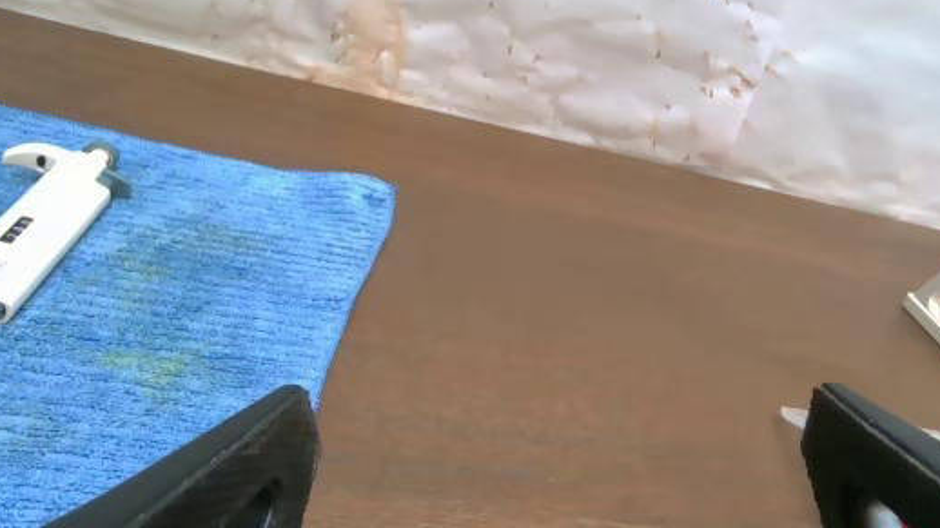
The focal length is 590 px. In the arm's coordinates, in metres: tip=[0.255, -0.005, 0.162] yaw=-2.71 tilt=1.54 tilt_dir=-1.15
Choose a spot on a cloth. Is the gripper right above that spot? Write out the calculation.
Cloth: pixel (198, 311)
Spot straight below the gripper: below the image
Gap right in the image ≈ -0.153 m
Gap up in the image ≈ 0.158 m
Image right, in the arm's axes = (cos(yaw), sin(yaw)) = (cos(-2.71), sin(-2.71)) = (-0.908, -0.418)
Image up, in the arm's axes = (-sin(yaw), cos(yaw)) = (0.418, -0.908)
Move = gap right × image right + gap up × image up = -0.153 × (-0.908, -0.418) + 0.158 × (0.418, -0.908) = (0.205, -0.080) m
New position = tip + move = (0.255, -0.005) + (0.205, -0.080) = (0.460, -0.085) m
Length of the move = √(0.205² + (-0.080)²) = 0.220 m
Lined up (within 0.02 m)? 0.220 ≥ 0.02, so no
